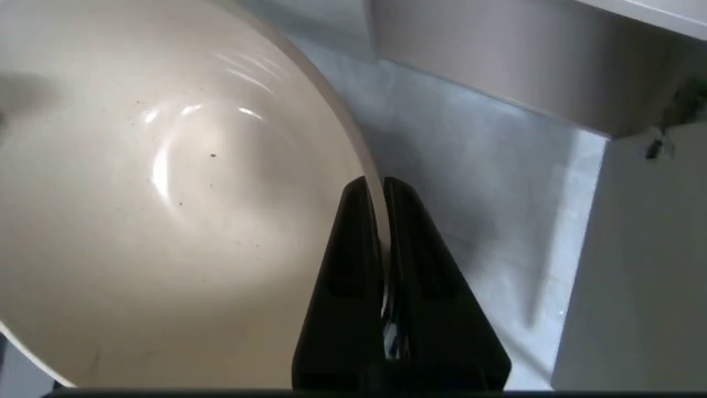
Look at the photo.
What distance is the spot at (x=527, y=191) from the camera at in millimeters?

679 mm or so.

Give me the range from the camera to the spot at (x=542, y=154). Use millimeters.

Roughly 670 mm.

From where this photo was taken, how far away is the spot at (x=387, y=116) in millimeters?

Looks like 703 mm.

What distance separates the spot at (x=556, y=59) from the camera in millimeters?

It's about 496 mm away.

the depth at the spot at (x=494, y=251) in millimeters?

The spot at (x=494, y=251) sits about 690 mm away.

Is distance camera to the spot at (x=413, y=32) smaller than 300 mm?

No.

